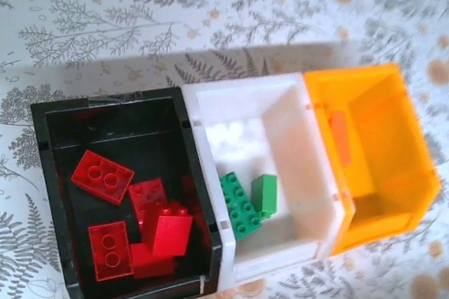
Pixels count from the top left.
From the camera's view, which of the two is not the rightmost: the red lego at (99, 175) or the green brick at (245, 219)?
The red lego
To crop this photo so the red lego at (99, 175) is cut out but the green brick at (245, 219) stays in, which side should be trimmed: left or right?
Left
